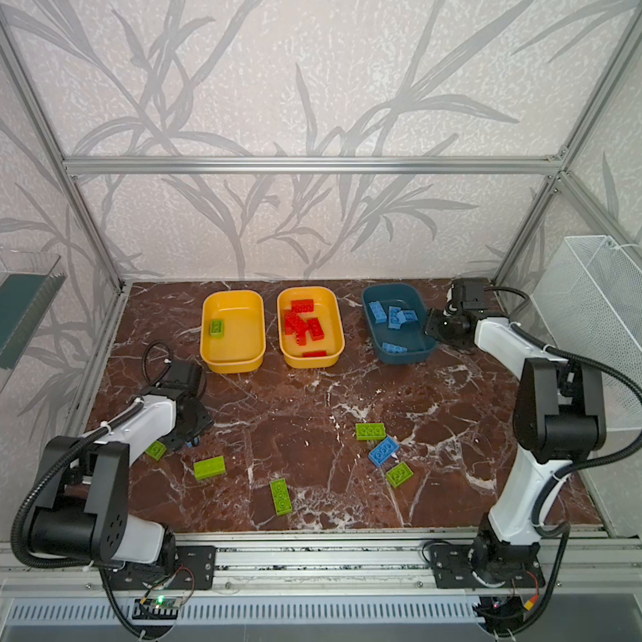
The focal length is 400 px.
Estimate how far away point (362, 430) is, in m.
0.908
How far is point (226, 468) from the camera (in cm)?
87.3
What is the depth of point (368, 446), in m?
0.904
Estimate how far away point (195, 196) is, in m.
1.048
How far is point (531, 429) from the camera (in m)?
0.534
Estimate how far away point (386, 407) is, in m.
0.964
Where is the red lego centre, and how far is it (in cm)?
(291, 318), 107.2 cm
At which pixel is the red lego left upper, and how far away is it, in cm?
(314, 325), 111.0 cm
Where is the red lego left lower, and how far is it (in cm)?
(304, 305), 114.2 cm
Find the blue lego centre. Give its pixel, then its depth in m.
(383, 451), 0.881 m
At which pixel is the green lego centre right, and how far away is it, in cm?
(364, 431), 90.8 cm
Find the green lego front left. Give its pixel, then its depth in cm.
(215, 466), 86.1 cm
